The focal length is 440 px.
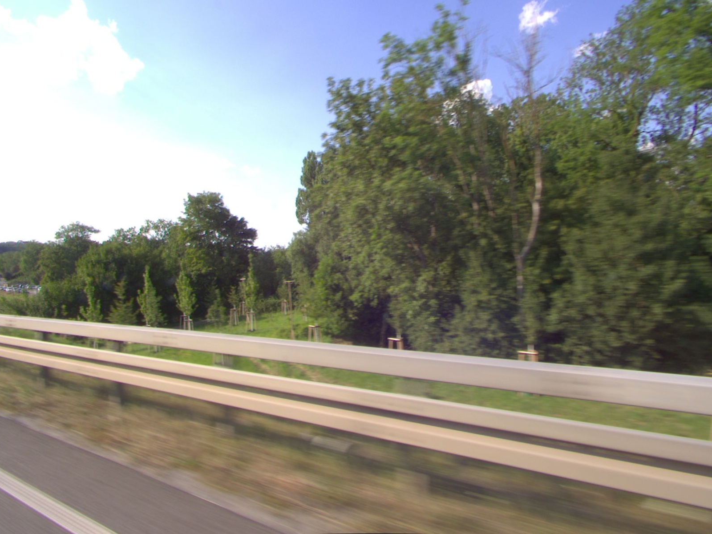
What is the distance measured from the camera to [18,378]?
21.5 feet

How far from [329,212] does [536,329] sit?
14696mm

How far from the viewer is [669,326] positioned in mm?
19582

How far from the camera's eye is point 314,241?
59833mm

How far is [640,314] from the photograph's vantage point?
16601mm

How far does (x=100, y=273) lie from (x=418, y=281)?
33.3 meters

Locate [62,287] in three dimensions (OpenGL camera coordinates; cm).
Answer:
(-2880, -192, -4391)

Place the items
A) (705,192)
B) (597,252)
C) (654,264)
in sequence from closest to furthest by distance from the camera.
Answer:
(654,264) < (597,252) < (705,192)

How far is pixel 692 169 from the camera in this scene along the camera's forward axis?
27864 millimetres

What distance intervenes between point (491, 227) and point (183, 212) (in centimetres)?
5238

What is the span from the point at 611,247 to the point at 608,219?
1.29 metres

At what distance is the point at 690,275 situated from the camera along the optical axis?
15907mm

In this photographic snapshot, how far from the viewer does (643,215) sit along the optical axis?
1715 cm

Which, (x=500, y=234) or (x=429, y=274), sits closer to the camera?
(x=500, y=234)

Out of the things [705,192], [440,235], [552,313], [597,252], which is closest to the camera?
[597,252]

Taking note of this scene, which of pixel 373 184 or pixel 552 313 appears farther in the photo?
pixel 373 184

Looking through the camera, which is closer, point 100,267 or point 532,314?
point 532,314

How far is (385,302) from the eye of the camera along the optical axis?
42.5 metres

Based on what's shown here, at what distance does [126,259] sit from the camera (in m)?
48.4

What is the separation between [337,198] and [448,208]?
358 inches

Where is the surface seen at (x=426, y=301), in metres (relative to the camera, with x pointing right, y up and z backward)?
(4.67, -2.21, -28.65)

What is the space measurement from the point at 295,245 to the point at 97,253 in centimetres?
2220

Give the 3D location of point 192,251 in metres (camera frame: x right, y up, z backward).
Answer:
(-22.40, 2.03, -60.92)
